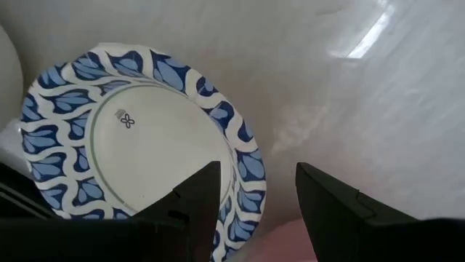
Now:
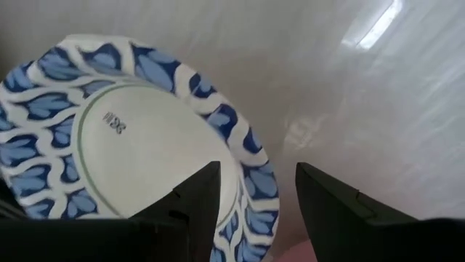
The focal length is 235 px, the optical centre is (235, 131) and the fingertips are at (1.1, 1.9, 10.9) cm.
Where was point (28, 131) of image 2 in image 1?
[51, 122]
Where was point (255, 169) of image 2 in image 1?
[247, 155]
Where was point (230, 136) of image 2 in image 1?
[227, 127]
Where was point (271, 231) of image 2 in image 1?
[259, 208]
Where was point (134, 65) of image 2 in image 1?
[153, 68]
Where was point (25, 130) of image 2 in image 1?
[49, 121]
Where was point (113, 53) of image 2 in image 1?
[136, 58]
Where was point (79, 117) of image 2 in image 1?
[94, 112]
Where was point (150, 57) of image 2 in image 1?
[166, 63]
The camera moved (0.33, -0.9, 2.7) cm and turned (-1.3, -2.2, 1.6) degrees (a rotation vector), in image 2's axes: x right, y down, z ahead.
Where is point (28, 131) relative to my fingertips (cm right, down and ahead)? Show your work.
In image 1: (51, 122)
Lens distortion: small
Without the rotation = (51, 122) rotated by (1.3, 2.2, -1.6) degrees = (65, 122)
Parallax in x = 65 - 28 = 37 px
Pixels from centre = 65 - 235 = -170 px
Depth = (focal length * move right - pixels from centre * move ahead) / parallax = (235 * 0.33 - (-170) * 2.7) / 37 = (77.55 - (-459)) / 37 = 536.55 / 37 = 14.5 cm
Right of the camera ~ -13.0 cm
Down from the camera ~ 0.0 cm
From the fingertips = (right, down, depth) - fingertips = (-13.0, 0.0, 14.5) - (1.1, 1.9, 10.9) = (-14.1, -1.9, 3.6) cm
Would the fingertips close on that exact spot? no
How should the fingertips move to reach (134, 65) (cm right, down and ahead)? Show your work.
In image 1: (153, 68)
Lens distortion: small
Without the rotation = (153, 68) rotated by (1.3, 2.2, -1.6) degrees = (161, 65)
Parallax in x = 161 - 134 = 27 px
Pixels from centre = 161 - 235 = -74 px
Depth = (focal length * move right - pixels from centre * move ahead) / parallax = (235 * 0.33 - (-74) * 2.7) / 27 = (77.55 - (-199.8)) / 27 = 277.35 / 27 = 10.3 cm
Right of the camera = (x - centre x) * depth / focal length = (134 - 235) * 10.3 / 235 = -4.4 cm
Down from the camera = (y - centre y) * depth / focal length = (65 - 131) * 10.3 / 235 = -2.9 cm
From the fingertips = (right, down, depth) - fingertips = (-4.4, -2.9, 10.3) - (1.1, 1.9, 10.9) = (-5.5, -4.8, -0.6) cm
Would the fingertips close on that exact spot? no
